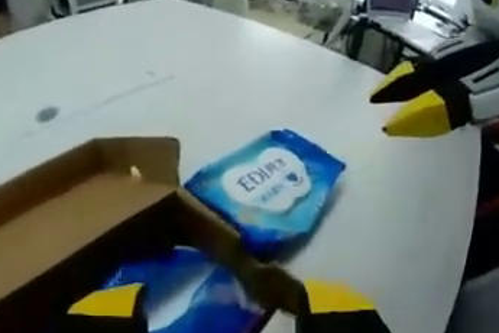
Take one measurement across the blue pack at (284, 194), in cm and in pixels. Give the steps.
Actual size ≈ 11.5 cm
Edge pixels: (238, 150), (314, 223)
Apparent size = sqrt((314 - 238)^2 + (223 - 150)^2) = 105 px
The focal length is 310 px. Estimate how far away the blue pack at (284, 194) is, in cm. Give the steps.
Distance from the camera = focal length * actual size / apparent size = 310 * 11.5 / 105 = 34.0 cm
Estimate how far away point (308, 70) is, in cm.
64.5
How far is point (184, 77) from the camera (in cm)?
55.6
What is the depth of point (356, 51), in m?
0.97
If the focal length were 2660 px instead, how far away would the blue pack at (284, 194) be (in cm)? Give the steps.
Distance from the camera = focal length * actual size / apparent size = 2660 * 11.5 / 105 = 291.3 cm
